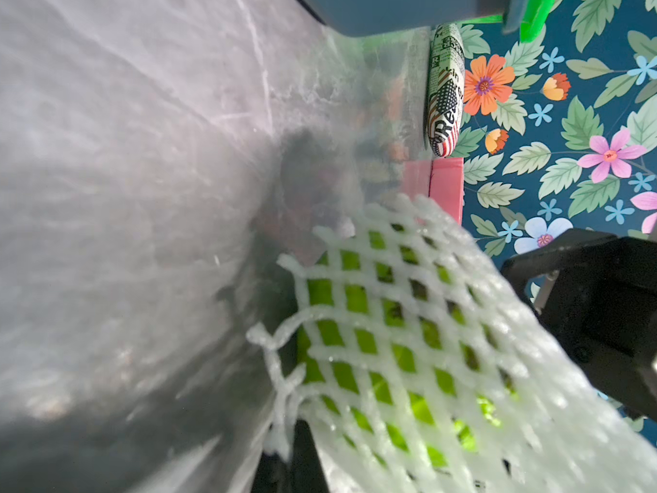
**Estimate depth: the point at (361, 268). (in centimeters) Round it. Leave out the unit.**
10

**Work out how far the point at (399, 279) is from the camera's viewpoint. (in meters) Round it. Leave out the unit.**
0.09

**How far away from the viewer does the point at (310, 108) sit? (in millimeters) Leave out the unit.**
105

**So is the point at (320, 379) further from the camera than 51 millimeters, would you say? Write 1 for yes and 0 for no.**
1

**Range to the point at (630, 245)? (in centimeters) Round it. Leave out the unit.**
17

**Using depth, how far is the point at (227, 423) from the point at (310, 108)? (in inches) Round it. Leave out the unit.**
4

